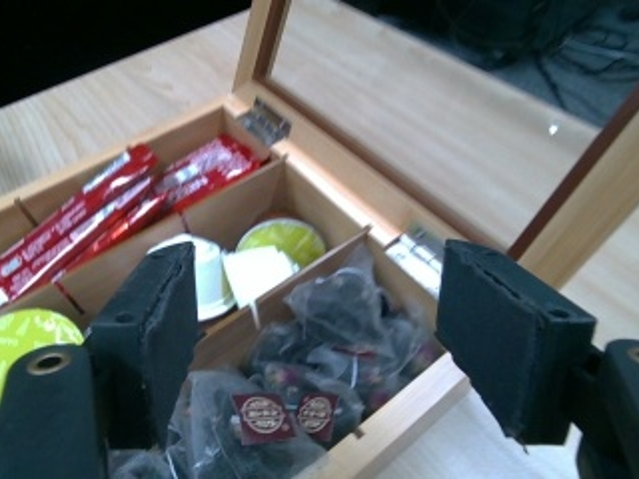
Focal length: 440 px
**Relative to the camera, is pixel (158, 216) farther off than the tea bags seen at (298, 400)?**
yes

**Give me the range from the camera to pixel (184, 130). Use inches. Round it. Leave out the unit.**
11

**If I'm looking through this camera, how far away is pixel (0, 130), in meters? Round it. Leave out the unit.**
0.39

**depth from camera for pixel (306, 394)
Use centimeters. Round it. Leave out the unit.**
19

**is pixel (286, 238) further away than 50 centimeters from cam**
no

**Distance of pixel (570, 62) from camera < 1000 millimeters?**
no

